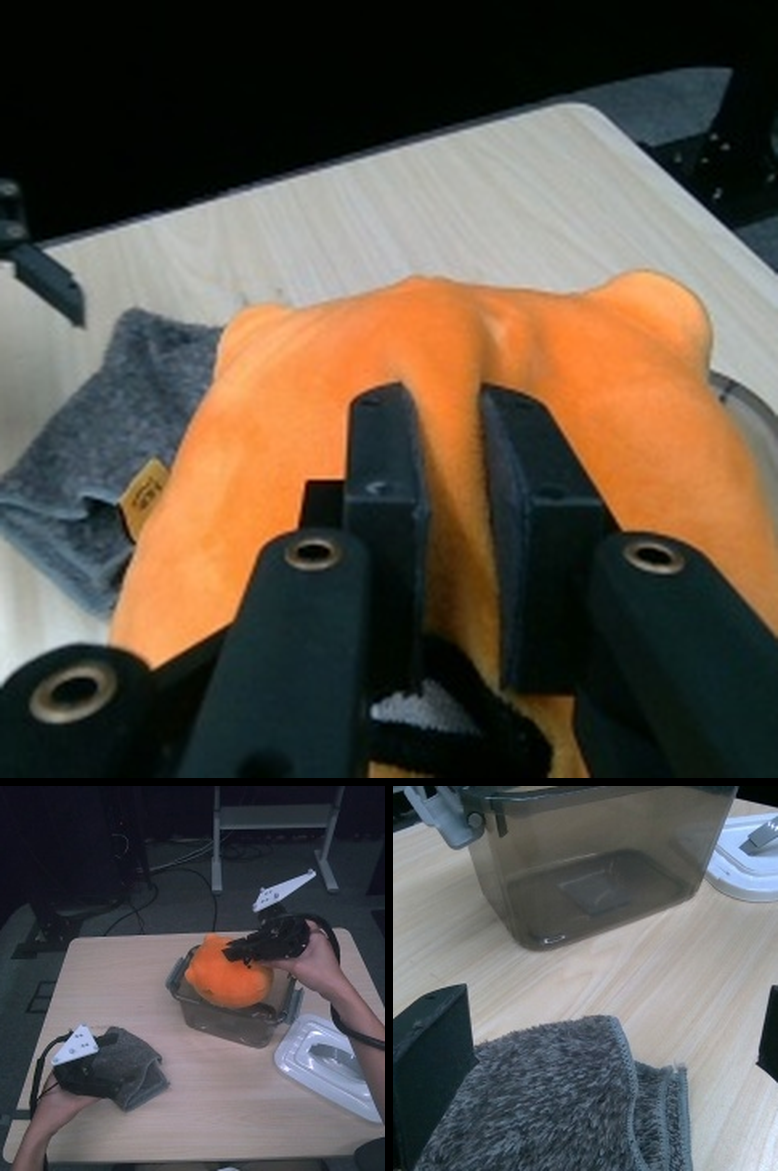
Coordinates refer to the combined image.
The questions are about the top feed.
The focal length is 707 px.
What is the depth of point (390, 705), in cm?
7.4
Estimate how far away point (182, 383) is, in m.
0.404
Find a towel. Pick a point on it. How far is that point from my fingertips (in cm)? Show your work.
Where the fingertips would meet: pixel (428, 430), depth ≈ 11.2 cm
Towel: pixel (98, 465), depth ≈ 34.1 cm
Forward = object depth - fingertip depth = 34.1 - 11.2 = 22.9 cm
Right of the fingertips ≈ -14.1 cm
Down from the fingertips ≈ 3.0 cm
Total distance = √(forward² + right² + down²) = √(22.9² + (-14.1)² + 3.0²) = 27.1 cm
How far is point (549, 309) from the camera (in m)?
0.123
